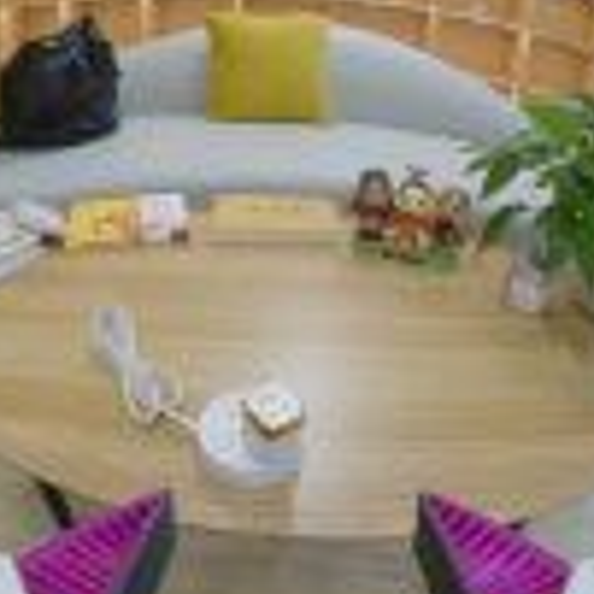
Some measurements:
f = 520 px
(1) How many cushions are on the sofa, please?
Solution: One cushion
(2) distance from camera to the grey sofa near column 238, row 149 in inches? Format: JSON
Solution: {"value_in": 51.2}
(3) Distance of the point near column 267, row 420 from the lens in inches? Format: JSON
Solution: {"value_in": 15.8}
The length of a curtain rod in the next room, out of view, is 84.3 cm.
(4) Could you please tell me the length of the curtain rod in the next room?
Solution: The curtain rod in the next room is 84.3 cm long.
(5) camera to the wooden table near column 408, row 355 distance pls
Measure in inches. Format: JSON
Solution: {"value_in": 24.1}
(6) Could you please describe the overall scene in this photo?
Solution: A wooden table stands in front of a pale, curved sofa that holds a yellow cushion and a black bag. On the table are a round white device with a coiled cable, some books or packets, a group of colourful figurines and a leafy green plant. The magenta and dark jaws of a gripper show at the bottom corners.
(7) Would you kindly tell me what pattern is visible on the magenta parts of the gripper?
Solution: Ridged stripes
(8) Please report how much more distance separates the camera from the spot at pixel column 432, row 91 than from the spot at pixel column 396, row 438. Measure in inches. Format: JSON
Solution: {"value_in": 43.8}
